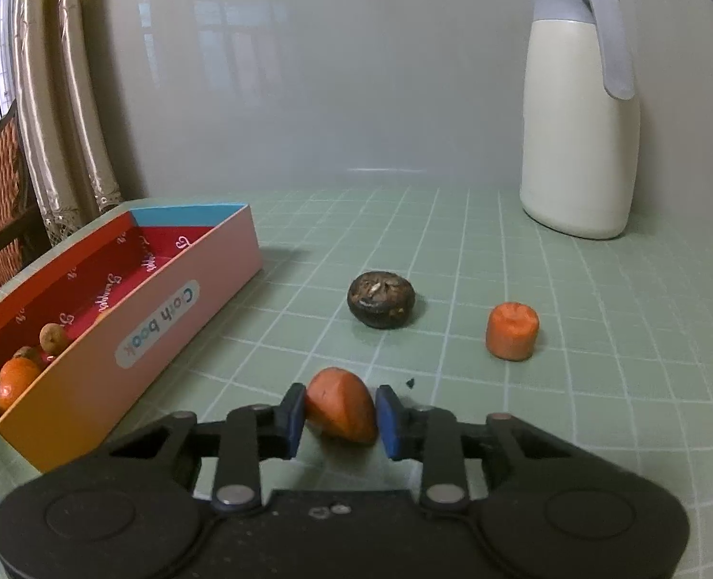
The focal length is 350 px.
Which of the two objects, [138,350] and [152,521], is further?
[138,350]

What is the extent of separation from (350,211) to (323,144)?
0.159m

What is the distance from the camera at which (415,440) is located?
9.1 cm

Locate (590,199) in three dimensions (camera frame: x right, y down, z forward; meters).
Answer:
(0.219, -0.087, 0.274)

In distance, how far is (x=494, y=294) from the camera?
238 mm

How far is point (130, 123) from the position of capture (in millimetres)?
576

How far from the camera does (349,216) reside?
377 mm

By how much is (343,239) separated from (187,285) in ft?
0.523

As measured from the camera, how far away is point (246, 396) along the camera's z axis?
180mm

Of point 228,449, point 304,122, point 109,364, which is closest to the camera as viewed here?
point 228,449

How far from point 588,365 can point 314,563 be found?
0.193 metres

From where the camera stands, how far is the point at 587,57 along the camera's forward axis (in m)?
0.205

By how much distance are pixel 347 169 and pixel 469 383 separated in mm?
393

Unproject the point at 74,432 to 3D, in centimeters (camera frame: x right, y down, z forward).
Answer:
(-14.7, 7.3, 13.1)

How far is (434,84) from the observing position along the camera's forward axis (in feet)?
1.272

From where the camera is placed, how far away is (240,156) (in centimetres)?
54.1

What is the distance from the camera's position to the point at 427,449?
0.073 metres

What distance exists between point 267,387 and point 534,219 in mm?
305

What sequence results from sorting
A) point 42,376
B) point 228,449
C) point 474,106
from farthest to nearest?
point 474,106 > point 42,376 > point 228,449

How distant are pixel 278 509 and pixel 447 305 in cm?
19.8

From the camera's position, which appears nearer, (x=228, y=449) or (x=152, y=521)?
(x=152, y=521)

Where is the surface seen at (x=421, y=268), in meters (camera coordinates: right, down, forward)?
(0.051, -0.016, 0.275)

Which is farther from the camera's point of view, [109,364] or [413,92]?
[413,92]
